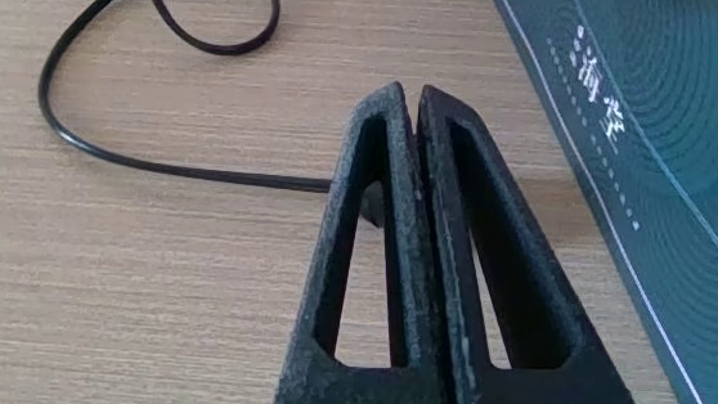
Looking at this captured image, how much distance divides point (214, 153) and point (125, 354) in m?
0.079

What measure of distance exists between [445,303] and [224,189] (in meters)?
0.192

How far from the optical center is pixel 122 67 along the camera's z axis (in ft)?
1.025

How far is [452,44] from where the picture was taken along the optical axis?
1.051 ft

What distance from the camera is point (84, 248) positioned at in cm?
25.9

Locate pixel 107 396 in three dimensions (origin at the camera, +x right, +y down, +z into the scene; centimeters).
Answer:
(-6.8, 5.2, 22.7)

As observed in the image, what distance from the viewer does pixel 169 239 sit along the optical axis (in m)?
0.261

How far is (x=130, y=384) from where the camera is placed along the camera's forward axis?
0.229 meters

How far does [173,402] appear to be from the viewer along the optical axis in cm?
22.6

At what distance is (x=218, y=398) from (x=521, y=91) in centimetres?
15.5

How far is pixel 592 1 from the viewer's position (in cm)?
23.3

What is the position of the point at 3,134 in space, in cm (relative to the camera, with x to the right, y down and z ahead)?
(-12.6, -2.4, 29.0)

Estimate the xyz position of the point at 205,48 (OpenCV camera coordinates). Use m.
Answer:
(-0.059, -0.059, 0.315)

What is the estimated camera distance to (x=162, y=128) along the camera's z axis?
0.957 feet

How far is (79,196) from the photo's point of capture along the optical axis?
10.70 inches
